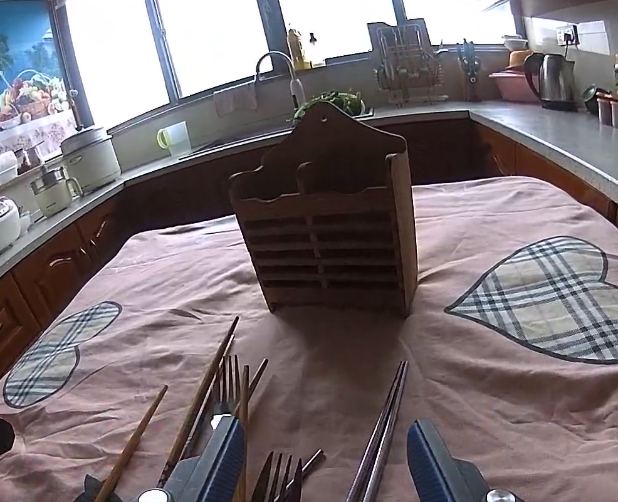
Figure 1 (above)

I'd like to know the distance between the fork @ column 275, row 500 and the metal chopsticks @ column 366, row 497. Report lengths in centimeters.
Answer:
5 cm
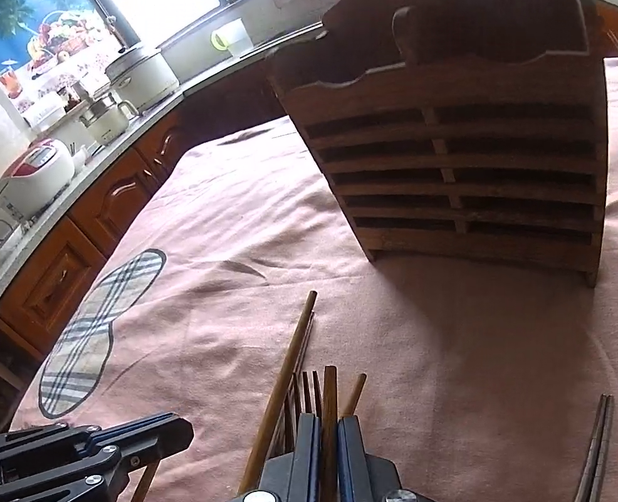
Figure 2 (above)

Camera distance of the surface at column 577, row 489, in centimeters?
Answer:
10 cm
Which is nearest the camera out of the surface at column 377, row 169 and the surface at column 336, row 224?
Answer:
the surface at column 377, row 169
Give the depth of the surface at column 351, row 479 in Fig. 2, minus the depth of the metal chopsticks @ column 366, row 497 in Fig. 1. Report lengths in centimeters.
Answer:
-10 cm
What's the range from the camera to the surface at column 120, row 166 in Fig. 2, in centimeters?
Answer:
117 cm
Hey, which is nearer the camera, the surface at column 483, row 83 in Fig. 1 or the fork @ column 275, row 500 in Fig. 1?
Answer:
the fork @ column 275, row 500 in Fig. 1
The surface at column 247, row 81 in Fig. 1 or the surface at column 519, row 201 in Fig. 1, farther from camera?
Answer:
the surface at column 247, row 81 in Fig. 1
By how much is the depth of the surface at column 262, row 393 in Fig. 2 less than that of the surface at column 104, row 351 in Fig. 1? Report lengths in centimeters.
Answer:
18 cm
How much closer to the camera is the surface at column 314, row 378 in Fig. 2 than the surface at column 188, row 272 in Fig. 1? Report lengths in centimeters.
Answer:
34 cm
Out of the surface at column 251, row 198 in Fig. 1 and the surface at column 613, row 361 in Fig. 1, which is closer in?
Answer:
the surface at column 613, row 361 in Fig. 1
